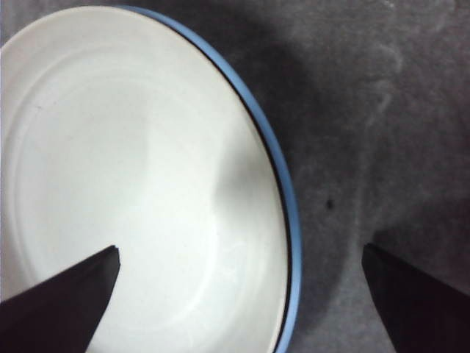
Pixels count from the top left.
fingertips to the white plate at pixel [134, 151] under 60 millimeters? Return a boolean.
False
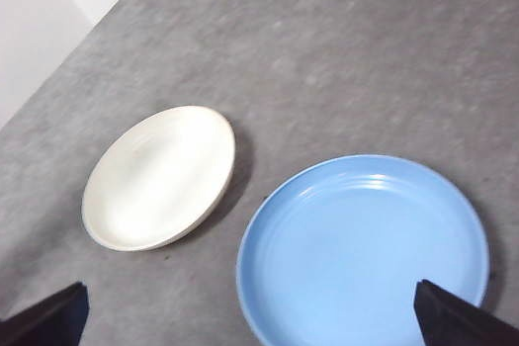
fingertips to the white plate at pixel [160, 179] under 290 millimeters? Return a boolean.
False
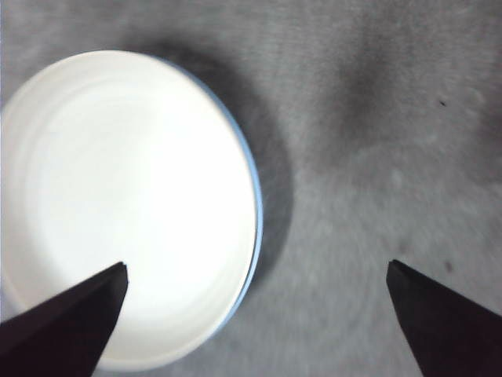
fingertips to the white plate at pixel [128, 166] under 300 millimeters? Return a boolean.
True
